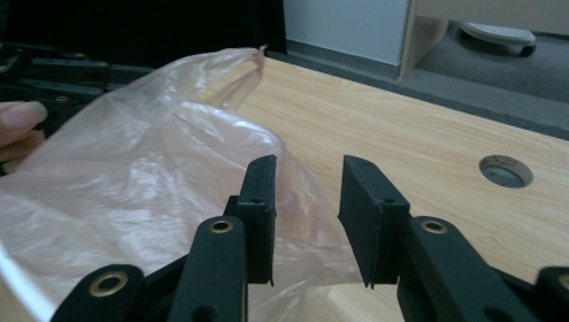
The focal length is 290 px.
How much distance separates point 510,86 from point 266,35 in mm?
1195

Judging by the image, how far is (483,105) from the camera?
128.3 cm

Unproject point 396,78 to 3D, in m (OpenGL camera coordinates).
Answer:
(0.588, 0.432, -1.506)

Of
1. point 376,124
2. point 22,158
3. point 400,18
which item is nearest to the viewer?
point 22,158

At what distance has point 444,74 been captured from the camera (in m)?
1.486

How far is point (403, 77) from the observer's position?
150.8 cm

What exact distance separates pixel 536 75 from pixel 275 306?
1747 millimetres

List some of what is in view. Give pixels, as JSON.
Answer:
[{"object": "bag", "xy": [141, 175]}]

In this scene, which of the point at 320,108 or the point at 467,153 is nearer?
the point at 467,153

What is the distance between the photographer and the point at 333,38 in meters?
1.621

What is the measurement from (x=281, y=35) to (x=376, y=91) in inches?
46.26

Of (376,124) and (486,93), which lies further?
(486,93)

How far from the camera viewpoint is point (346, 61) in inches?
64.33

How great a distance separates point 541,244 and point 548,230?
19 millimetres

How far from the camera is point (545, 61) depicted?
1.447 meters

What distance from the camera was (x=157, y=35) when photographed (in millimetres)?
1356

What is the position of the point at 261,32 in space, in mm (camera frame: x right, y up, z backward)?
(-113, 655, -1476)

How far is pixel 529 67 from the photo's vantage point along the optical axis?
142.9cm
